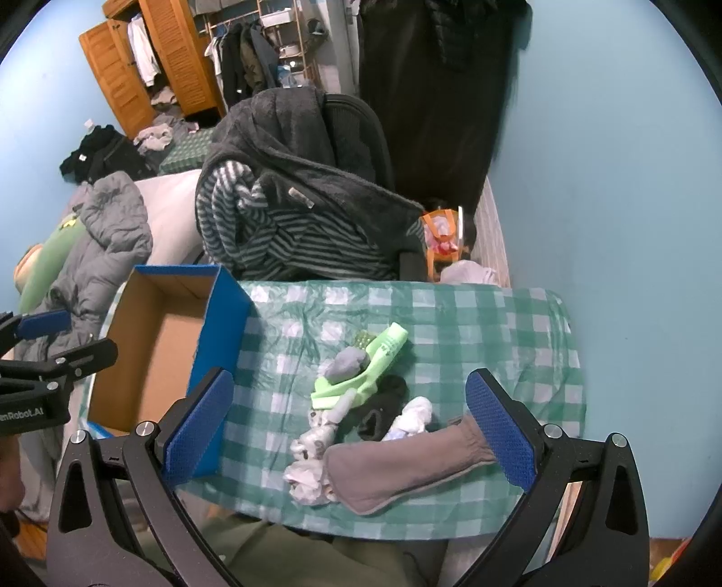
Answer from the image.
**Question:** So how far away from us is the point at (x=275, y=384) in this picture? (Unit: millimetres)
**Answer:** around 389 mm

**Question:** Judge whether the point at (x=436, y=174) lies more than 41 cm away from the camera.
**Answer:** yep

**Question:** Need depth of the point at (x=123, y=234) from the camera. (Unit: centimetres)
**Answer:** around 83.0 cm

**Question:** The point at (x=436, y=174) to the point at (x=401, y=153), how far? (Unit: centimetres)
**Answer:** around 17.3 cm

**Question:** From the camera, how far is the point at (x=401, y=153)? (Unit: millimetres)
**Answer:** around 982 mm

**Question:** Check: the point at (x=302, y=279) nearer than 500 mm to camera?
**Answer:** nope

